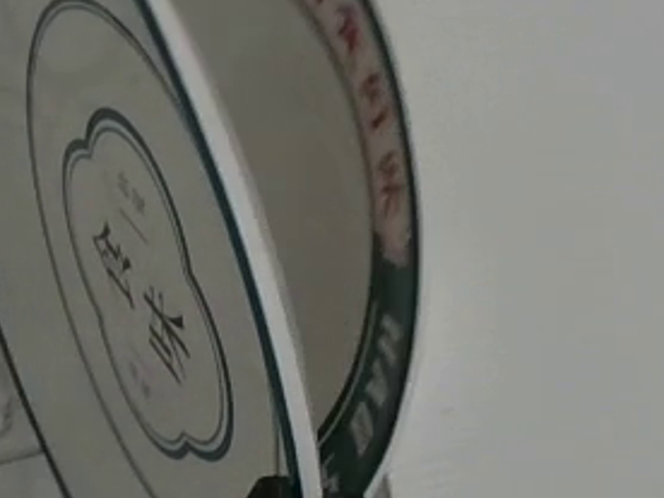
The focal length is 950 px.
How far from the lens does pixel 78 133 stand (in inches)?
7.04

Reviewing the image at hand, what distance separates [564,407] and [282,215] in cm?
23.0

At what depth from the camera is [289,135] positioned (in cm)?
19.6

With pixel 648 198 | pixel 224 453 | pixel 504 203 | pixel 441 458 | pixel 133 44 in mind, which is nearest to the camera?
pixel 133 44

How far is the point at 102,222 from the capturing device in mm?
184

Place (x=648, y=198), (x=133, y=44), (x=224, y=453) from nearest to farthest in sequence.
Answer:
(x=133, y=44) → (x=224, y=453) → (x=648, y=198)

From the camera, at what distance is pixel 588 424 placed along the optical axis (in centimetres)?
39.3

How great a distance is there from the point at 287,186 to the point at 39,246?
0.199 ft

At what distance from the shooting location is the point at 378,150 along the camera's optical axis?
0.18 meters

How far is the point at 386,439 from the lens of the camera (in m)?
0.18

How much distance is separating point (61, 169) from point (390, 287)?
0.230 ft

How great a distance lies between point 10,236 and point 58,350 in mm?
30

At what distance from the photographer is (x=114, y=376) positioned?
203 mm

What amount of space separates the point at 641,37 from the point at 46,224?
0.31 m

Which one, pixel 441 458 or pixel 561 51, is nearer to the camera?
pixel 441 458

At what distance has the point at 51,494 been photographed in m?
0.31

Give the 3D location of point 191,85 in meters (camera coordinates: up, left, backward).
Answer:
(0.020, 0.017, -0.119)

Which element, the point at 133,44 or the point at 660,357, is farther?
the point at 660,357

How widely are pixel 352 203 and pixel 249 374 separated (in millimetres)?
46

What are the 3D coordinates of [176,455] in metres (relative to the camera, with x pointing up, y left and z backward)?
(-0.042, 0.032, -0.188)

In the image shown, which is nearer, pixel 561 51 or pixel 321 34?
pixel 321 34

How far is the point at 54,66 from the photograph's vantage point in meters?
0.18

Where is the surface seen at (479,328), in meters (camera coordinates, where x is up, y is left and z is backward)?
(-0.032, -0.059, -0.379)
